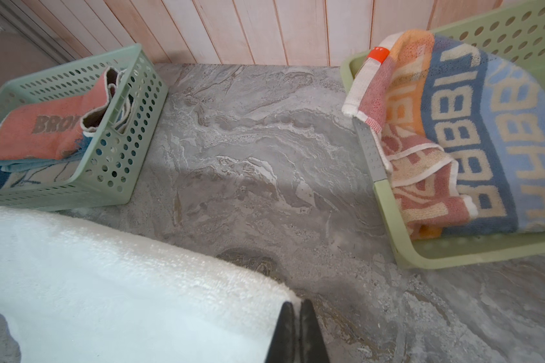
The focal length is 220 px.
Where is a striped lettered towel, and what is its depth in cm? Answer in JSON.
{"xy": [433, 89], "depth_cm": 25.0}
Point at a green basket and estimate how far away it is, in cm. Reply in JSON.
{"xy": [102, 181], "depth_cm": 29.5}
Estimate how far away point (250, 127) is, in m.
0.341
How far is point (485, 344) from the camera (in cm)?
17.9
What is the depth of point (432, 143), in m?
0.227
